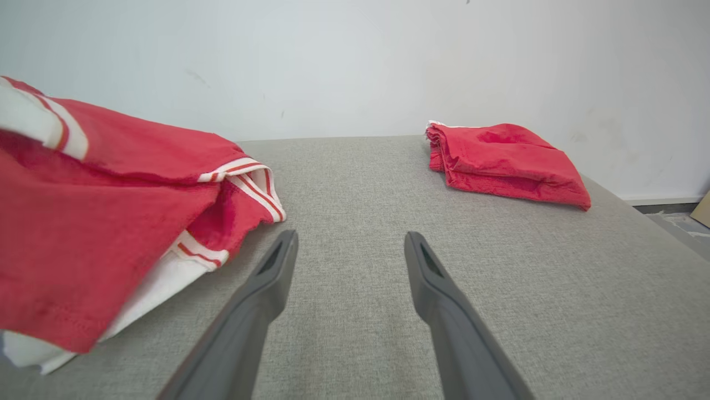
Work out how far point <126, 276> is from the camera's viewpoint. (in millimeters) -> 151
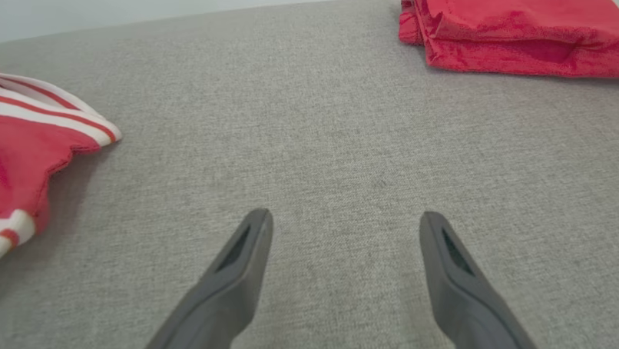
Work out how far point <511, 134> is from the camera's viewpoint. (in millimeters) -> 188
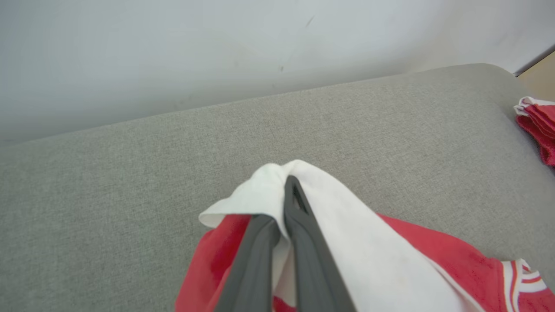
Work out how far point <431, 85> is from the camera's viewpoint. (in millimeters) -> 331
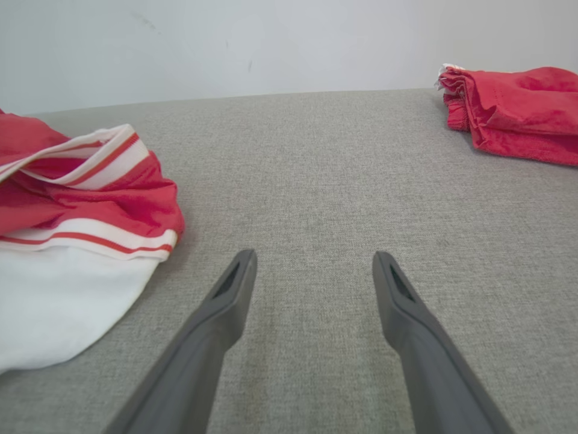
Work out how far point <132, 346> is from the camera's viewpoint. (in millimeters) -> 133
